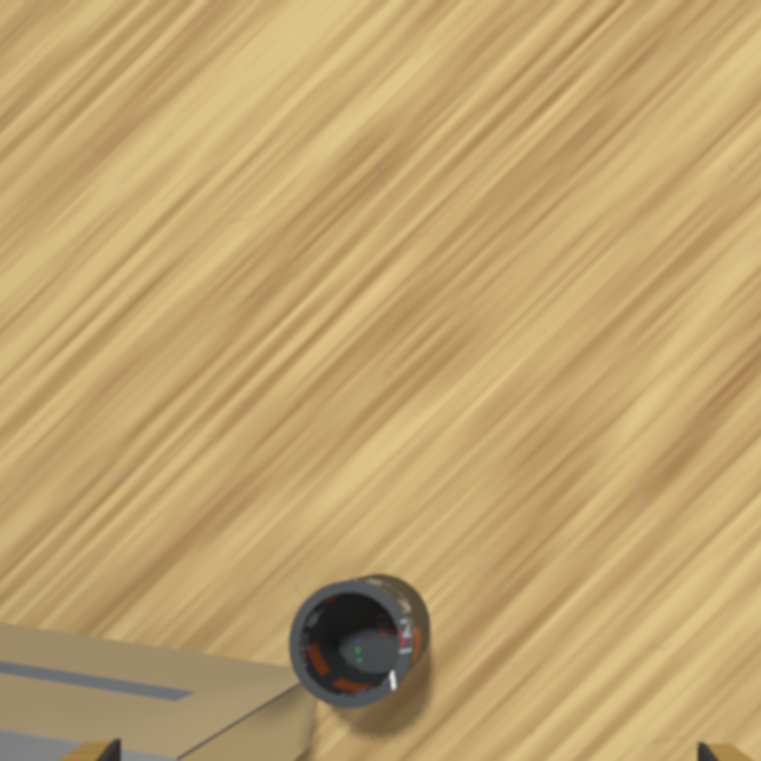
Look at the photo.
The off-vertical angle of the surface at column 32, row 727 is 2 degrees.
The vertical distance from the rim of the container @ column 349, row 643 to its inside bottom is 4.5 centimetres.
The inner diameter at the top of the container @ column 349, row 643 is 3.1 centimetres.
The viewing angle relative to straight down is 14 degrees.
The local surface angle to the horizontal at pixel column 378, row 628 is 0 degrees.
